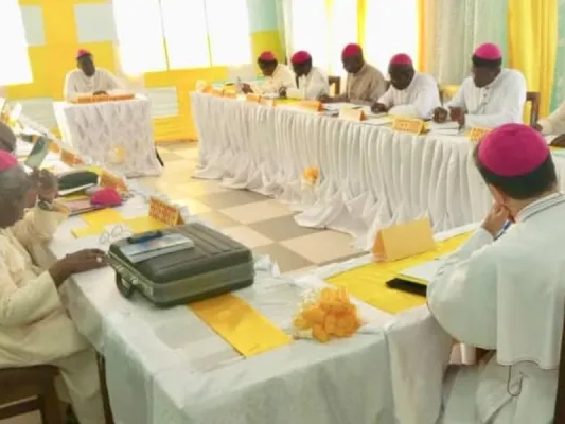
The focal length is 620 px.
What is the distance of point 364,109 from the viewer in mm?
4701

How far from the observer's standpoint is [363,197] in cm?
426

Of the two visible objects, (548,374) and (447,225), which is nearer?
(548,374)

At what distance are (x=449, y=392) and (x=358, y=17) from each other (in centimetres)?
601

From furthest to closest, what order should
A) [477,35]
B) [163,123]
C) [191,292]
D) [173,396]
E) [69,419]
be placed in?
1. [163,123]
2. [477,35]
3. [69,419]
4. [191,292]
5. [173,396]

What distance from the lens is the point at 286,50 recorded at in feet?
28.5

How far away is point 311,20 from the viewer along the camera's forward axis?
8030 mm

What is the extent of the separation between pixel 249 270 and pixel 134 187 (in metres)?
1.42

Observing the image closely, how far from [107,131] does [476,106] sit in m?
3.66

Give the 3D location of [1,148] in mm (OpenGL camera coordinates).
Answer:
(-1287, 289, -2845)

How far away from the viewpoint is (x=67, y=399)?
2.21 m

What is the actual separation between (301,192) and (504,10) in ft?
7.67

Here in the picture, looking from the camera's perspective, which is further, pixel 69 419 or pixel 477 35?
pixel 477 35

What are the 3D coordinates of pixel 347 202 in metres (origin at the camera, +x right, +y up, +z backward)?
(0.45, 0.06, -4.37)

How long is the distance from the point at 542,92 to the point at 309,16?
373cm

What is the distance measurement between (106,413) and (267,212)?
3.20 metres

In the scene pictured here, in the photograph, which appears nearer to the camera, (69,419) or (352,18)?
(69,419)

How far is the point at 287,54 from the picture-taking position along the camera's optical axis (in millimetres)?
8666

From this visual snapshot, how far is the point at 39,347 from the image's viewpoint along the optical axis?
1938 millimetres

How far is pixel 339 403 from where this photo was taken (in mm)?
1384

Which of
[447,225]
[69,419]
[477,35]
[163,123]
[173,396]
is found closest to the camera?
[173,396]

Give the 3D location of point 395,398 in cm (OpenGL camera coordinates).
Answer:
(26, -42, -143)

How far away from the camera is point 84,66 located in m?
6.86
